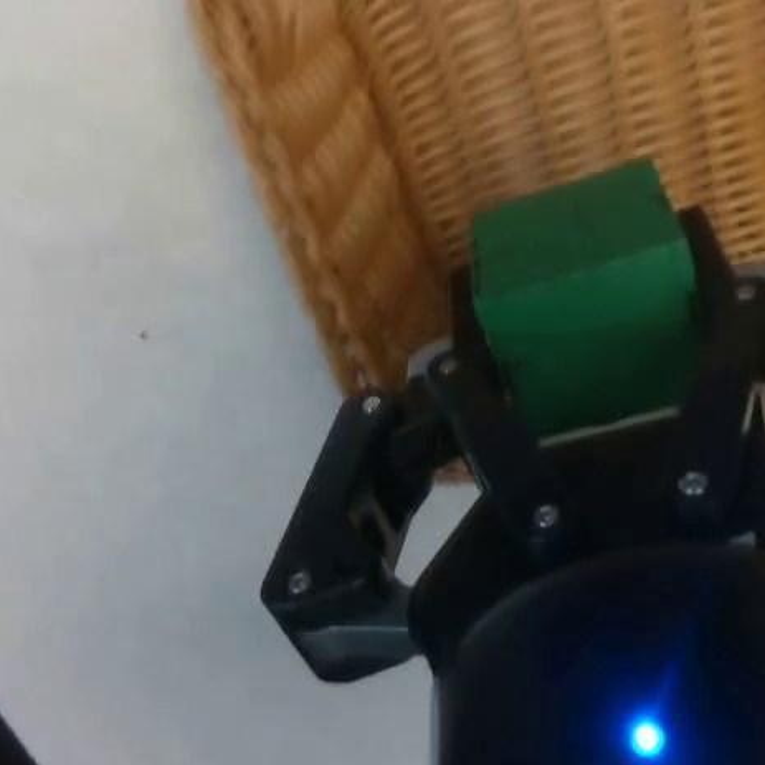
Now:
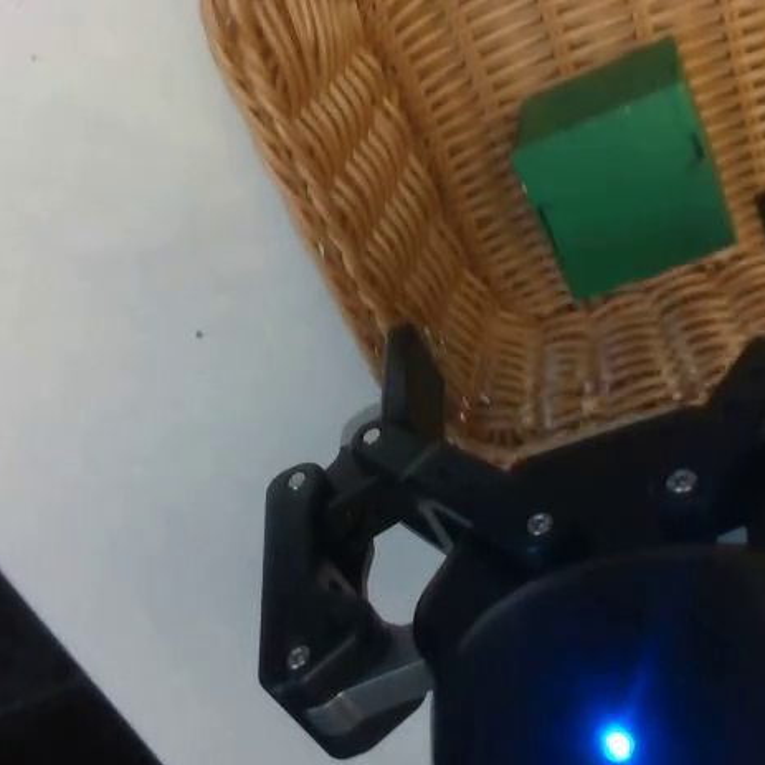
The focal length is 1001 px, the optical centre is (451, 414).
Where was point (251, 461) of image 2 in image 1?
[190, 472]
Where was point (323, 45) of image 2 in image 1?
[300, 28]
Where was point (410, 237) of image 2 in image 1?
[373, 235]
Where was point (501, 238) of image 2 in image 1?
[462, 244]
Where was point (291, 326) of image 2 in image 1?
[241, 329]
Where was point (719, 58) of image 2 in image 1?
[684, 73]
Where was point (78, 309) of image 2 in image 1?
[16, 304]
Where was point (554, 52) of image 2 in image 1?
[524, 57]
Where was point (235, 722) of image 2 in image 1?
[154, 756]
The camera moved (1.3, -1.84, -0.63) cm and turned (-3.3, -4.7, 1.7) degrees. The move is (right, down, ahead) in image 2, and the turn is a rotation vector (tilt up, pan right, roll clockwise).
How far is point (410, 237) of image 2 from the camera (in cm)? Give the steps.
Match in image 1: (373, 235)
Lens distortion: small
Without the rotation = (373, 235) rotated by (3.3, 4.7, -1.7) degrees = (449, 177)
Shift in y = 177 - 237 = -60 px
Pixels from centre = 177 - 414 = -237 px
Depth = (focal length × move down - pixels from centre × move ahead) / shift = (1001 × (-1.84) - (-237) × (-0.63)) / (-60) = (-1841.84 - 149.31) / (-60) = -1991.15 / (-60) = 33.2 cm
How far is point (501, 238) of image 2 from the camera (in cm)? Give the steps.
Match in image 1: (462, 244)
Lens distortion: small
Without the rotation = (462, 244) rotated by (3.3, 4.7, -1.7) degrees = (539, 182)
Shift in y = 182 - 238 = -56 px
Pixels from centre = 182 - 414 = -232 px
Depth = (focal length × move down - pixels from centre × move ahead) / shift = (1001 × (-1.84) - (-232) × (-0.63)) / (-56) = (-1841.84 - 146.16) / (-56) = -1988 / (-56) = 35.5 cm
